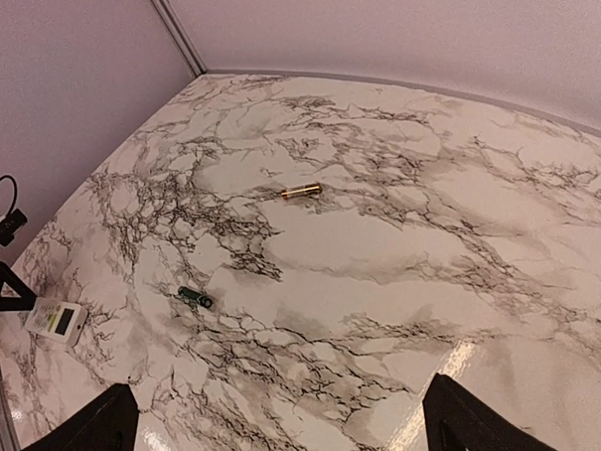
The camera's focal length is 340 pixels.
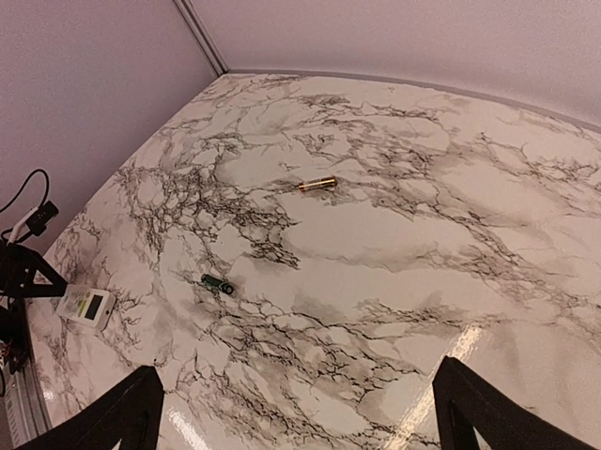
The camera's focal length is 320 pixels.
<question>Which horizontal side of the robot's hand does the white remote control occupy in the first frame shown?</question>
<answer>left</answer>
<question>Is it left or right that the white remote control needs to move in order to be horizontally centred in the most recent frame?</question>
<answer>right</answer>
